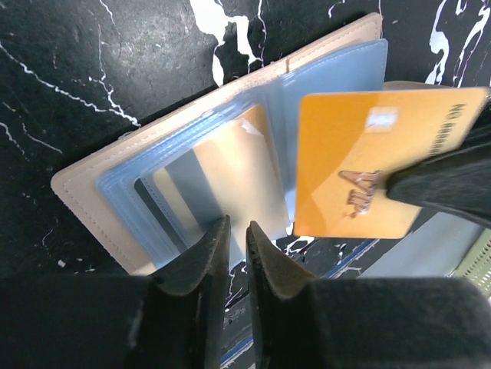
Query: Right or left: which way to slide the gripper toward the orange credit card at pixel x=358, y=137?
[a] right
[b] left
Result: a
